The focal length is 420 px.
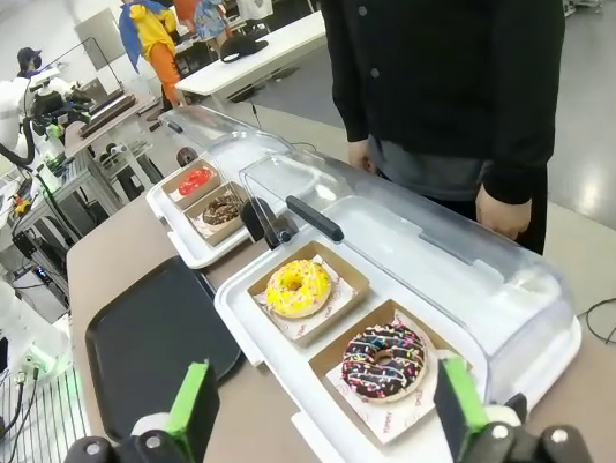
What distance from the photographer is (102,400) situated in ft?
1.893

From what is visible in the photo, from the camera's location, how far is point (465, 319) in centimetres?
46.6

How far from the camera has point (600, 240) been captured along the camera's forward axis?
1290 mm

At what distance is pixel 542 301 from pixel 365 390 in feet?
0.678

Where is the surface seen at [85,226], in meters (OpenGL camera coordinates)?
(-1.262, 0.031, -2.138)

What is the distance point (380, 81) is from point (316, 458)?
538 millimetres

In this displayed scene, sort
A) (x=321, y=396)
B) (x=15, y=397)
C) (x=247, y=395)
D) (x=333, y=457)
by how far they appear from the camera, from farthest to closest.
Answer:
1. (x=15, y=397)
2. (x=247, y=395)
3. (x=321, y=396)
4. (x=333, y=457)

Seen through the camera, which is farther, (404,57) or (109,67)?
(109,67)

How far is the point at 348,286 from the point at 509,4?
42.2 cm

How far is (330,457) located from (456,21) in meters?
0.532

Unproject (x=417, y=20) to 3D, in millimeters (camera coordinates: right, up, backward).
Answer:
(144, 282, -493)

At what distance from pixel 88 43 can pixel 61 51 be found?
1.125 ft

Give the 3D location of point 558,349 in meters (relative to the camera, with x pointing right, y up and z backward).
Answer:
(0.272, -0.126, -0.381)

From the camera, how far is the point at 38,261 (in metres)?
1.965

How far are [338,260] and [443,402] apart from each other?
45.9 cm

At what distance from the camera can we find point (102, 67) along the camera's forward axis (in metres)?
4.357

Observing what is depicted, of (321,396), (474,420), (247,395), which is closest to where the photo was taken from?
(474,420)

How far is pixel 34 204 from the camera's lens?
1860mm

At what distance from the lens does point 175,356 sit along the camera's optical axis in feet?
1.959

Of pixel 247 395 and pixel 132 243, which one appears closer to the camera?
pixel 247 395

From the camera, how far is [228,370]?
1.746ft

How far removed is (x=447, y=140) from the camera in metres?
0.601

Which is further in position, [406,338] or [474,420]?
[406,338]
